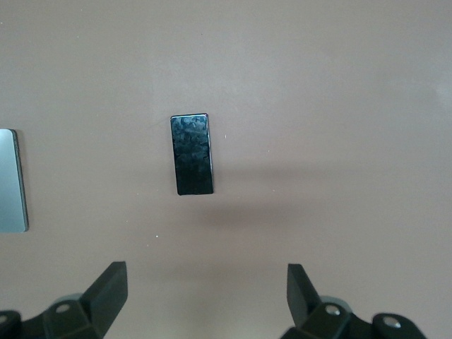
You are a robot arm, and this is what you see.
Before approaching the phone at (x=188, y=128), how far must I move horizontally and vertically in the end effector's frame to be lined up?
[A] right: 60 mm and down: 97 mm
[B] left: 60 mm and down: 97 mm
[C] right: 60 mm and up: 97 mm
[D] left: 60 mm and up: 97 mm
[D]

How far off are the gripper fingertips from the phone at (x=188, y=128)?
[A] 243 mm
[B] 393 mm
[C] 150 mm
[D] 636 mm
[B]

